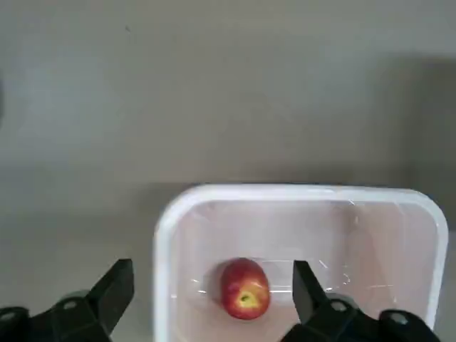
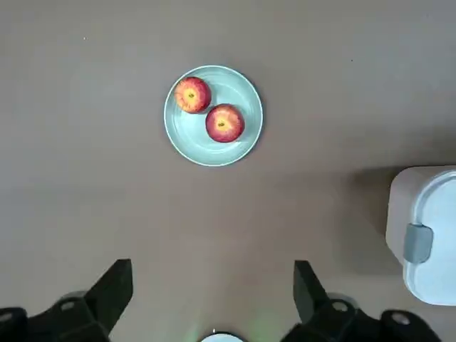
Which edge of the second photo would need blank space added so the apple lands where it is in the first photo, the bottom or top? Top.
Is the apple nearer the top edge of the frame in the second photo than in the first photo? Yes.
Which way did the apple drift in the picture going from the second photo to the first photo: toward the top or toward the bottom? Toward the bottom.
